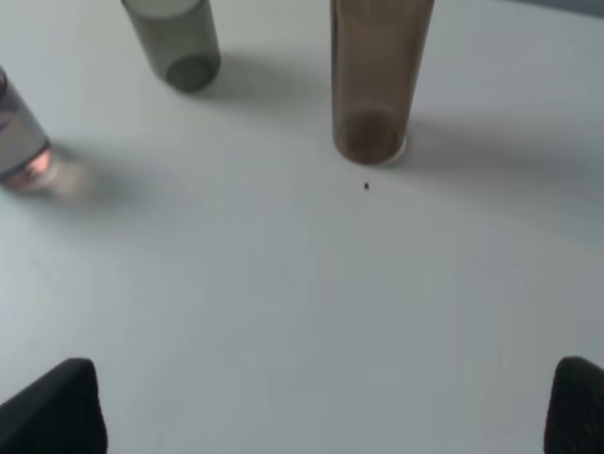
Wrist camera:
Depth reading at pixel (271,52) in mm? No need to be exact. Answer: 549 mm from the camera.
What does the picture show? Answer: A pale tabletop seen from above, with three cylindrical objects near the top and left edges and dark gripper fingers in the lower corners.
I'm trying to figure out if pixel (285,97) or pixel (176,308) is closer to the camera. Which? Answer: It looks like pixel (176,308) is nearer.
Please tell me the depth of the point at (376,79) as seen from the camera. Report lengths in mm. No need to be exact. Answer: Looks like 395 mm.
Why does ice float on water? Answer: Ice is less dense than liquid water.
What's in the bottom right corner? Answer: A dark gripper fingertip
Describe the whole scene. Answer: A smooth, pale grey surface fills most of the view and is largely empty. A brownish cylinder, a grey-green one and a partly visible one with a pinkish glow at its base stand towards the top and left, casting soft shadows. Dark gripper tips show in the two bottom corners.
